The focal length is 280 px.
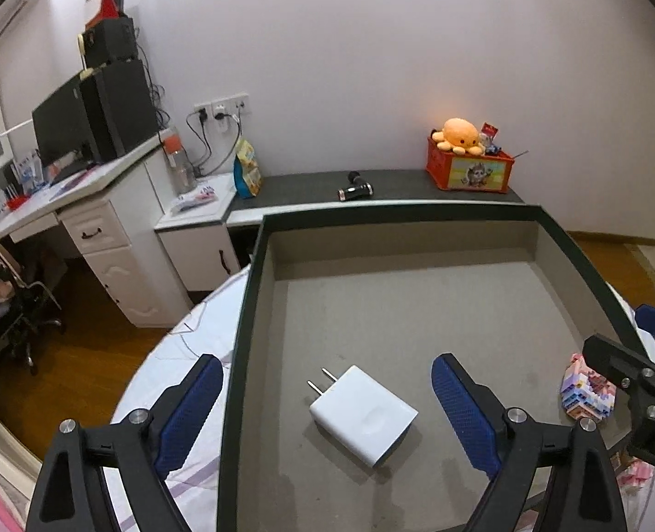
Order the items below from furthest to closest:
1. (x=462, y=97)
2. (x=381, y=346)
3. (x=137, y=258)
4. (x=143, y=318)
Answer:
(x=143, y=318)
(x=462, y=97)
(x=137, y=258)
(x=381, y=346)

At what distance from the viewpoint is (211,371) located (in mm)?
97

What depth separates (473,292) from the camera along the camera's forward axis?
226 millimetres

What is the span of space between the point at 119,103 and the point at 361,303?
110.2 centimetres

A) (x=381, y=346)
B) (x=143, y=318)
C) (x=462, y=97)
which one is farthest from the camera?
(x=143, y=318)

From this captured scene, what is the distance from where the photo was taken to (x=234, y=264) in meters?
1.05

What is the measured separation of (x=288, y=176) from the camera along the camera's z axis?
118.3cm

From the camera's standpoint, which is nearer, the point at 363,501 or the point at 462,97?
the point at 363,501

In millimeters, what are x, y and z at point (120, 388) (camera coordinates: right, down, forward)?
(-873, 503, 874)

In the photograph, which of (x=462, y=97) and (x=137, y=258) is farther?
(x=462, y=97)

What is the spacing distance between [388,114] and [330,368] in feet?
3.67

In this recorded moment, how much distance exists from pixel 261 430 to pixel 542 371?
0.21 m

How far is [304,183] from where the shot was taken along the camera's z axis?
3.650ft

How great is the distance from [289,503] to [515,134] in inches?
58.77

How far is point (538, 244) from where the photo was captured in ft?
0.78

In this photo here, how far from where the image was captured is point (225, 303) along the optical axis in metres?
0.24

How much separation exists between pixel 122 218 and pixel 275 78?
76.5 centimetres

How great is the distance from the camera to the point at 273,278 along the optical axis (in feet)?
0.80

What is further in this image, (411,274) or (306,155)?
(306,155)

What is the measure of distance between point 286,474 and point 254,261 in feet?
0.47

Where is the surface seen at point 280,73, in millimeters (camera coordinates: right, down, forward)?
(-180, -754, 912)

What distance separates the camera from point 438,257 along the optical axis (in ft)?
0.84

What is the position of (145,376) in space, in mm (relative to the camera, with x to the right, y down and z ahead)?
(-149, 89, 185)
